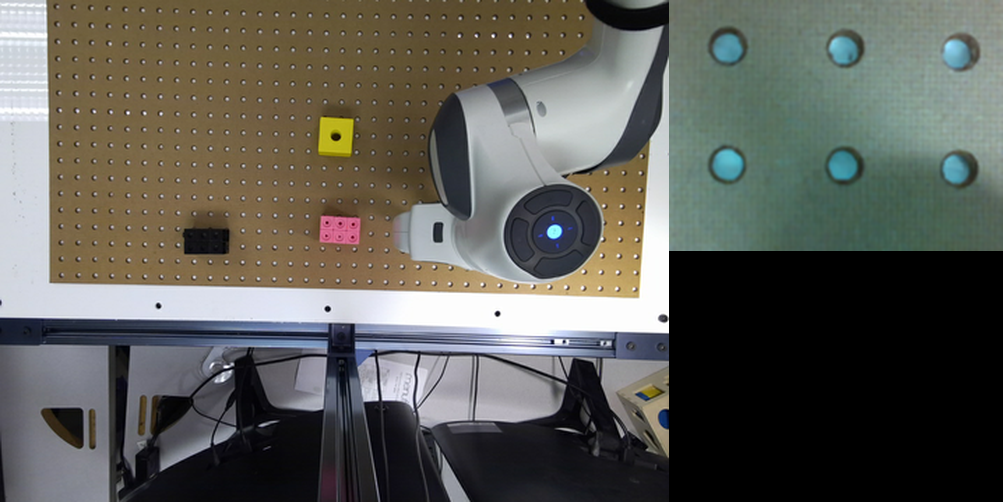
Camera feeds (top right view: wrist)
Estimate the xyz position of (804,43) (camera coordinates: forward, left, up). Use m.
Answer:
(0.156, 0.007, 0.018)

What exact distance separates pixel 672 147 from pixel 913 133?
2.06 inches

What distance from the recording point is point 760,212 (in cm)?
15.2

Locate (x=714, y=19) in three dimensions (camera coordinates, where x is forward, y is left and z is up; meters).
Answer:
(0.154, 0.026, 0.023)

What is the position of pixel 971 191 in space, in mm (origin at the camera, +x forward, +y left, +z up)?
(156, -30, -14)

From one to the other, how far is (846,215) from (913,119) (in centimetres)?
2.5

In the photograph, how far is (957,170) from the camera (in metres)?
0.158

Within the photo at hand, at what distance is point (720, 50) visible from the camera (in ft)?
0.512

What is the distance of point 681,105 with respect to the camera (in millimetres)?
152

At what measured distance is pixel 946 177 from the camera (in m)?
0.157

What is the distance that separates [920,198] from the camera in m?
0.155

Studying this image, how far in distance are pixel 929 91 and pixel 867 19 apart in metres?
0.021

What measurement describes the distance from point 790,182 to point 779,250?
0.015 meters

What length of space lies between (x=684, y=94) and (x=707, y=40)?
1.3 centimetres

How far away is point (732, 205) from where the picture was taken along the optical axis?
0.152 metres

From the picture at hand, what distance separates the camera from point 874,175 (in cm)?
15.5

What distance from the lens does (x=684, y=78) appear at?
153mm
